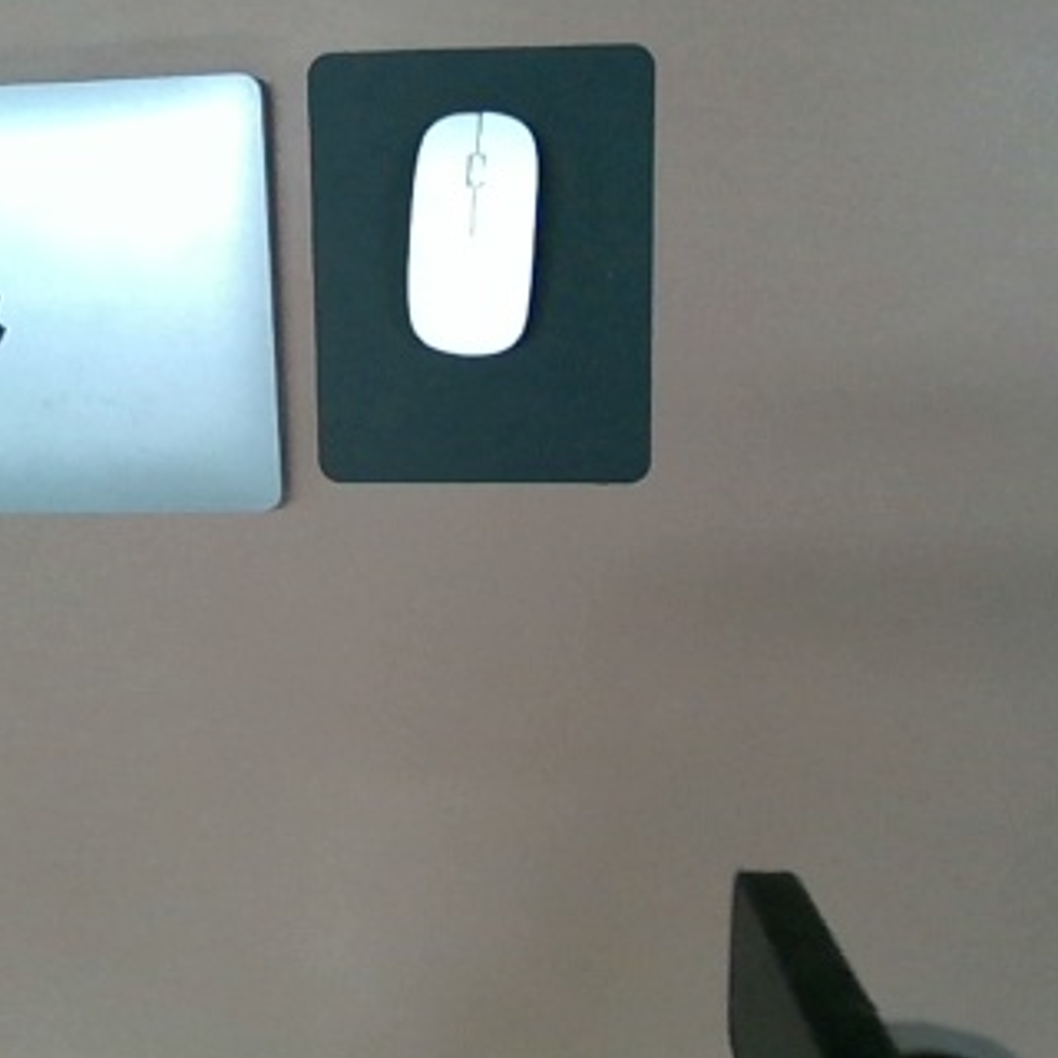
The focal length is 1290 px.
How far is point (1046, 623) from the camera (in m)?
0.626
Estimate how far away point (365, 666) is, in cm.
65.8
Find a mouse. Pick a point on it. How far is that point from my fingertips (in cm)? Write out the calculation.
Where the fingertips would meet: pixel (353, 938), depth ≈ 16.4 cm
Mouse: pixel (477, 160), depth ≈ 59.6 cm
Ahead = object depth − fingertip depth = 59.6 − 16.4 = 43.2 cm
Right of the fingertips ≈ 3.1 cm
Down from the fingertips ≈ -19.9 cm
Straight-line distance = √(ahead² + right² + down²) = √(43.2² + 3.1² + (-19.9)²) = 47.7 cm
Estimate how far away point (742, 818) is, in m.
0.657
